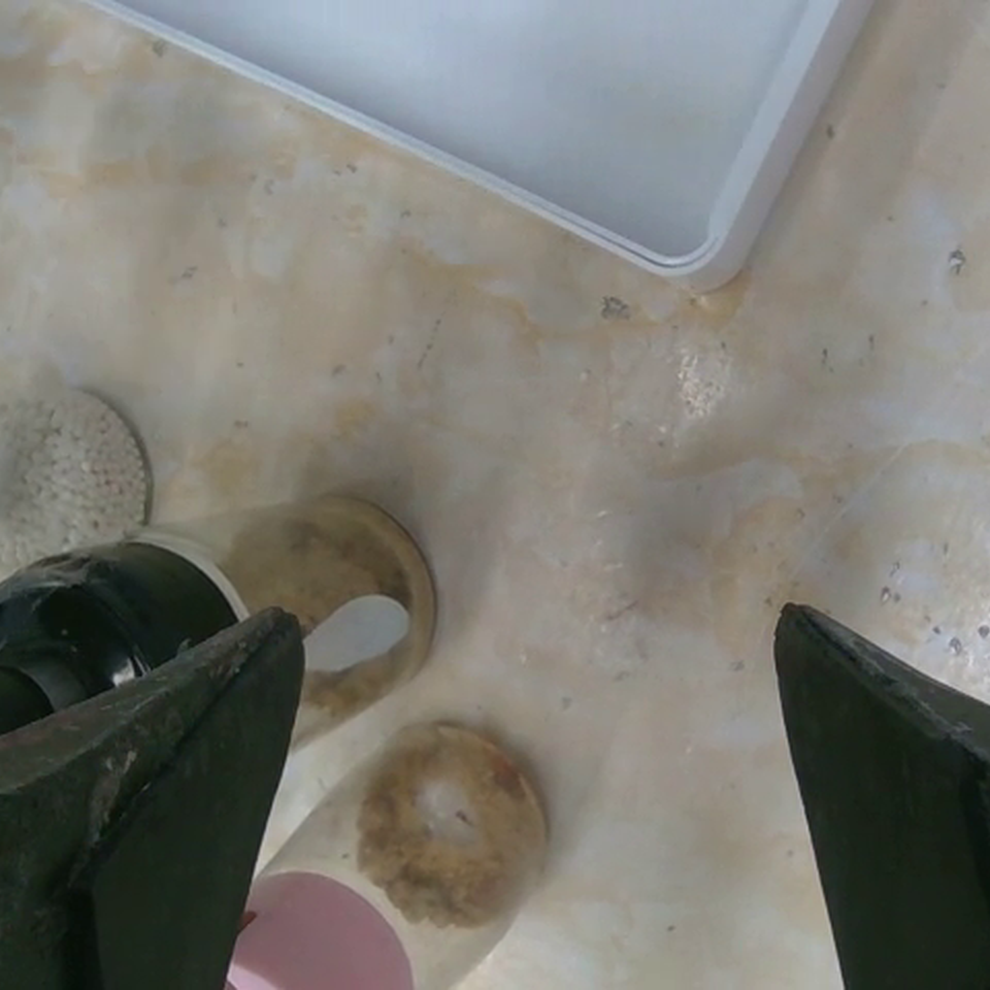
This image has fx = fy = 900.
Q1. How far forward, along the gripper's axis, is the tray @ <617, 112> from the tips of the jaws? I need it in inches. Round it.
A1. around 6 inches

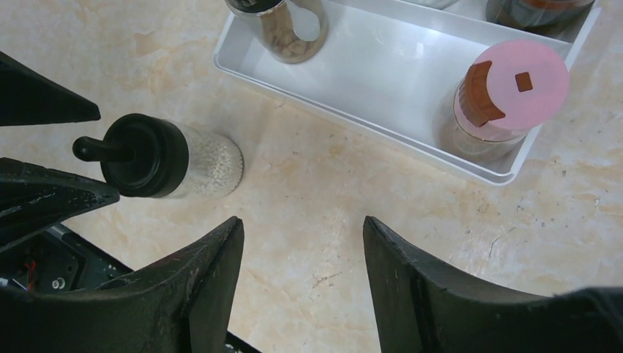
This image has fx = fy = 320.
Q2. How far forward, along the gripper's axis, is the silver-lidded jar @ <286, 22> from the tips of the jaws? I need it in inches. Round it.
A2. around 7 inches

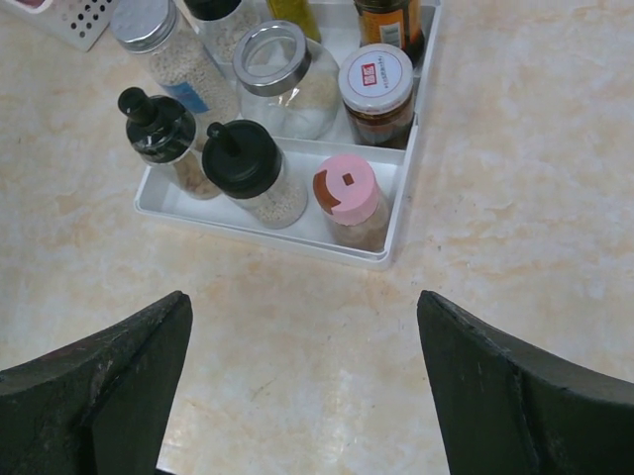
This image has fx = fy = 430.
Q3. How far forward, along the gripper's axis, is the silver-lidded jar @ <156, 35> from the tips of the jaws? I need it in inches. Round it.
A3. around 11 inches

